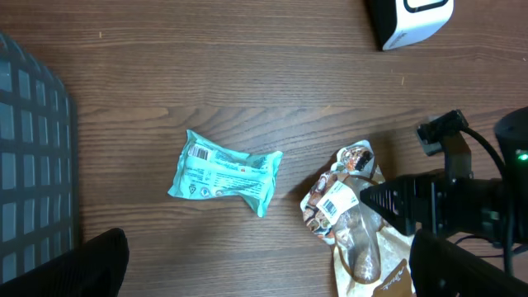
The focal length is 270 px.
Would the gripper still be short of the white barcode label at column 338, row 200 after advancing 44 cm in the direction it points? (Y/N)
N
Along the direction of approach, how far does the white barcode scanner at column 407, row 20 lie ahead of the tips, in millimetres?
That'd be 316 mm.
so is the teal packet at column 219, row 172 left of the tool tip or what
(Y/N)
Y
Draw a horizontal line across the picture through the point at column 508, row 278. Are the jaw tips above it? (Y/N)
Y.
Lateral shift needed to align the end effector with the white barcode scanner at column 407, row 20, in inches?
7.3 in right, more or less.
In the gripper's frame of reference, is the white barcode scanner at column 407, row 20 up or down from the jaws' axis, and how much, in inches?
Shift 2.8 in up.
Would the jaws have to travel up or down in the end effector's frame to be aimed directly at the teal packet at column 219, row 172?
In the gripper's own frame, pointing straight at the teal packet at column 219, row 172 requires the gripper to move down.
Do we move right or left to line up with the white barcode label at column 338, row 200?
That's right.
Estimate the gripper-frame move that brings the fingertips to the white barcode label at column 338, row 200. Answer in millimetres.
Move 98 mm right, 148 mm down and 221 mm forward.
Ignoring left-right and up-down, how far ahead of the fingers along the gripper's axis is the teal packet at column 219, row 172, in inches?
About 8.1 in, forward only.
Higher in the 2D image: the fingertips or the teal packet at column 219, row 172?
The teal packet at column 219, row 172 is higher in the 2D image.
